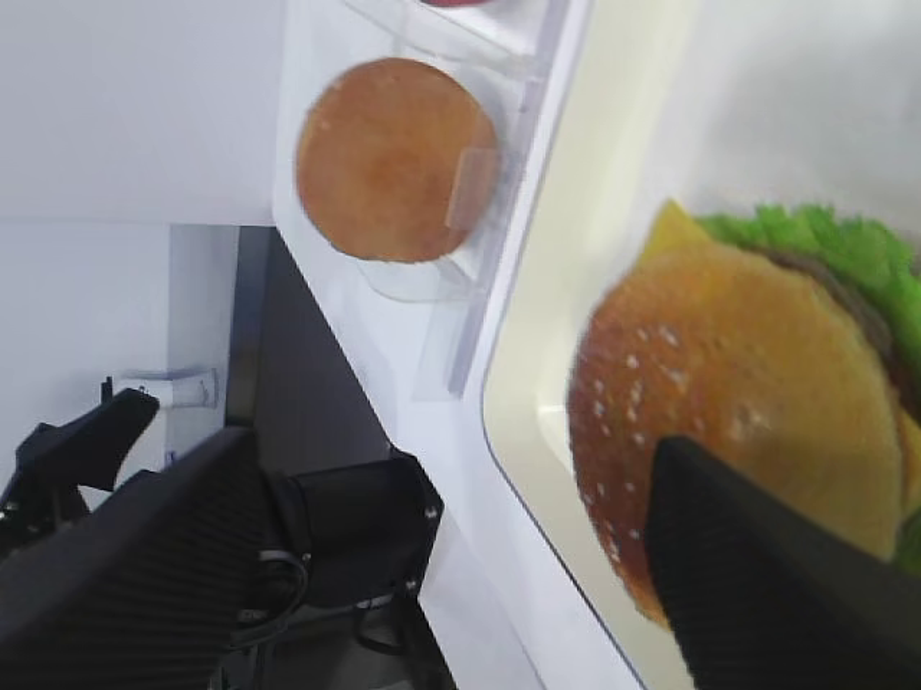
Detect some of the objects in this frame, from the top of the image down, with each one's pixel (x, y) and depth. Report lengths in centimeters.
1. white tray: [708, 105], 23.1 cm
2. brown round patty: [397, 161], 32.1 cm
3. hamburger: [786, 344], 13.7 cm

